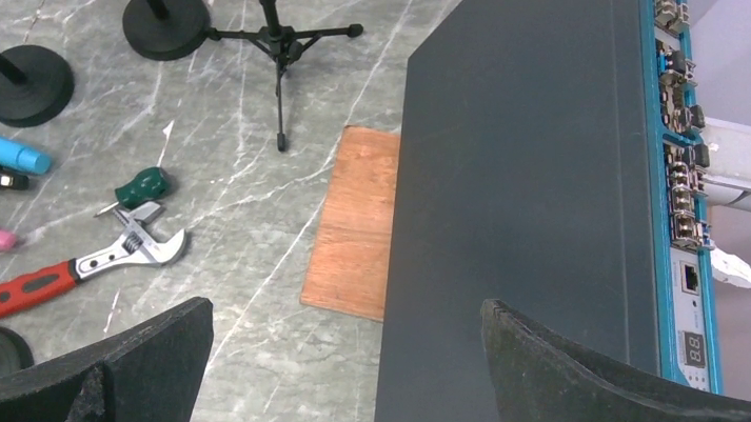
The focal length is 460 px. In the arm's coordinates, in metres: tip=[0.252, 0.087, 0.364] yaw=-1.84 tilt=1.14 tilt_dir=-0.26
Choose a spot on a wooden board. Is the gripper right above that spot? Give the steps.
Wooden board: at (344, 284)
Where the gripper would land: (360, 354)
Offset right in the picture ~ -0.016 m
Offset up in the picture ~ 0.074 m
Picture right, in the arm's axes = (cos(yaw), sin(yaw)) = (cos(-1.84), sin(-1.84)) = (-0.266, -0.964)
Picture up, in the arm's axes = (-sin(yaw), cos(yaw)) = (0.964, -0.266)
Move = offset right * picture right + offset up * picture up = -0.016 * (-0.266, -0.964) + 0.074 * (0.964, -0.266) = (0.076, -0.004) m
Goal = tip + move = (0.252, 0.087) + (0.076, -0.004) = (0.328, 0.083) m
Distance to move = sqrt(0.076**2 + (-0.004)**2) = 0.076 m
Lined up (within 0.02 m)? 0.076 >= 0.02, so no
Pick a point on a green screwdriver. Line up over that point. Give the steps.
Green screwdriver: at (146, 187)
Where the gripper would land: (360, 354)
Offset right in the picture ~ -0.239 m
Offset up in the picture ~ 0.180 m
Picture right, in the arm's axes = (cos(yaw), sin(yaw)) = (cos(-1.84), sin(-1.84)) = (-0.266, -0.964)
Picture up, in the arm's axes = (-sin(yaw), cos(yaw)) = (0.964, -0.266)
Move = offset right * picture right + offset up * picture up = -0.239 * (-0.266, -0.964) + 0.180 * (0.964, -0.266) = (0.237, 0.183) m
Goal = tip + move = (0.252, 0.087) + (0.237, 0.183) = (0.489, 0.270) m
Distance to move = sqrt(0.237**2 + 0.183**2) = 0.299 m
Lined up already (within 0.02 m)? 0.299 >= 0.02, so no
